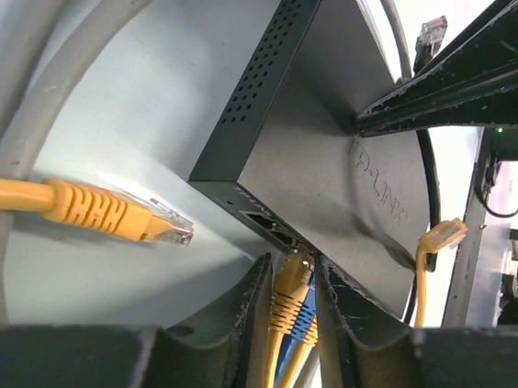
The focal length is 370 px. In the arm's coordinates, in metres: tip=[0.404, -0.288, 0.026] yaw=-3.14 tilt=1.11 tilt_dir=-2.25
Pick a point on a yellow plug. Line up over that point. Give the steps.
Yellow plug: pixel (292, 282)
Going straight down, the gripper lands at: (253, 249)
Offset right in the picture ≈ 0.005 m
Offset up in the picture ≈ -0.012 m
Picture right, in the arm's axes = (cos(yaw), sin(yaw)) = (cos(-3.14), sin(-3.14)) = (-1.000, -0.002)
Picture up, in the arm's axes = (-sin(yaw), cos(yaw)) = (0.002, -1.000)
Move = offset right × picture right + offset up × picture up = 0.005 × (-1.000, -0.002) + (-0.012) × (0.002, -1.000) = (-0.005, 0.012) m
Target = tip + move = (0.404, -0.288) + (-0.005, 0.012) = (0.399, -0.276) m
Distance to move = √((-0.005)² + 0.012²) = 0.013 m
Lined up before the move (within 0.02 m)? 0.013 < 0.02, so yes
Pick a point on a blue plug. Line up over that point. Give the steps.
Blue plug: pixel (309, 310)
Going straight down, the gripper lands at: (253, 249)
Offset right in the picture ≈ 0.013 m
Offset up in the picture ≈ -0.026 m
Picture right, in the arm's axes = (cos(yaw), sin(yaw)) = (cos(-3.14), sin(-3.14)) = (-1.000, -0.002)
Picture up, in the arm's axes = (-sin(yaw), cos(yaw)) = (0.002, -1.000)
Move = offset right × picture right + offset up × picture up = 0.013 × (-1.000, -0.002) + (-0.026) × (0.002, -1.000) = (-0.013, 0.026) m
Target = tip + move = (0.404, -0.288) + (-0.013, 0.026) = (0.391, -0.262) m
Distance to move = √((-0.013)² + 0.026²) = 0.029 m
Lined up before the move (within 0.02 m)? 0.029 ≥ 0.02, so no
